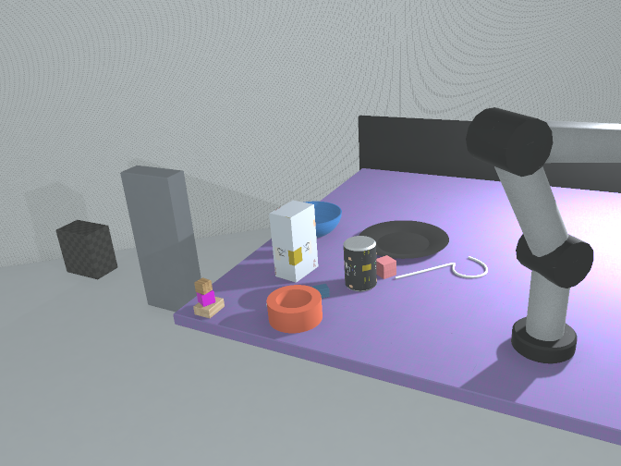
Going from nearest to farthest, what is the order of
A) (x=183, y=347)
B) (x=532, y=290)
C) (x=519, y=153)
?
(x=519, y=153)
(x=532, y=290)
(x=183, y=347)

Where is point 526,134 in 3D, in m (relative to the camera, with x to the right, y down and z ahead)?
(0.309, -0.141, 0.820)

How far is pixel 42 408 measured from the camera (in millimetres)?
2393

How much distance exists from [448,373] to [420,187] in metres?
0.97

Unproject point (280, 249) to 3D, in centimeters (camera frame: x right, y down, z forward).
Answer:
(-7.1, 3.8, 135.4)

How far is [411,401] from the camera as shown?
2.28m

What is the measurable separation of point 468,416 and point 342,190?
101.6 centimetres

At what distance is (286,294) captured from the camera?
1.24 m

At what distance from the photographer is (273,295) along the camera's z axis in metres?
1.22

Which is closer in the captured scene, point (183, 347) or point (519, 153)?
point (519, 153)

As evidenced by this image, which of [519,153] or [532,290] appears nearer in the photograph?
[519,153]

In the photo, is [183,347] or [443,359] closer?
[443,359]

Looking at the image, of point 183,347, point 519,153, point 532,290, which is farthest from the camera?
point 183,347

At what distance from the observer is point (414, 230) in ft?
5.17

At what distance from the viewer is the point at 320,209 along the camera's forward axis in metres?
1.67

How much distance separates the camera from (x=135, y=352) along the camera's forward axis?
2.71 m

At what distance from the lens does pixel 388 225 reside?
1602 mm

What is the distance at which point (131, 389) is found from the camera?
8.086ft

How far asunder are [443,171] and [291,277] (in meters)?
0.86

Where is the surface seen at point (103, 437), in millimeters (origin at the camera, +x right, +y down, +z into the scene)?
(-801, 790, 2212)

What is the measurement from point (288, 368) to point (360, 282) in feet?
4.40

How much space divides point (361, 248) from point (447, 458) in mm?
1126

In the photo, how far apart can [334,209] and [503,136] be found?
0.85 metres
